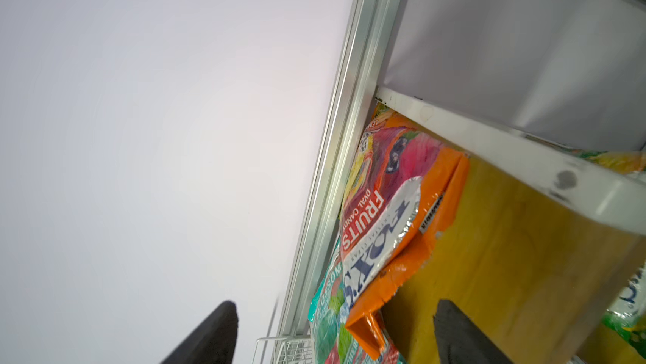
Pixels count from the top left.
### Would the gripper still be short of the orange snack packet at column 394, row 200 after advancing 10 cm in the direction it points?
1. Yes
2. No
2.

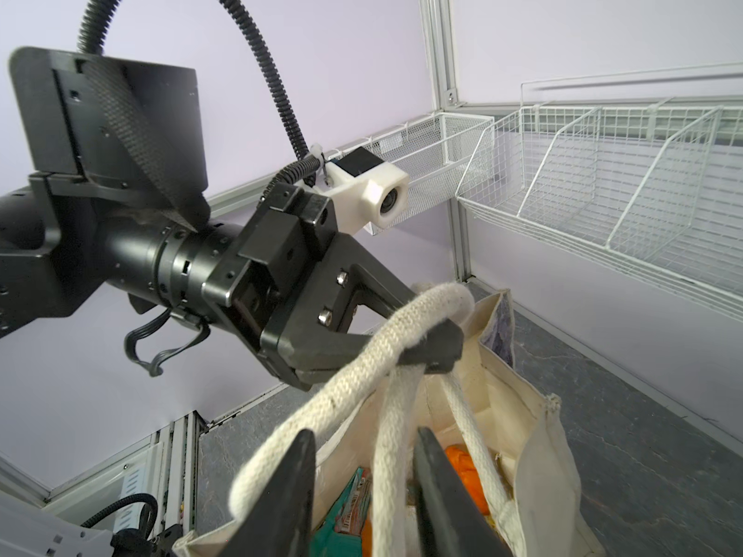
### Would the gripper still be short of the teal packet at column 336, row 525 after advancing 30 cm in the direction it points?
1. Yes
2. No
2.

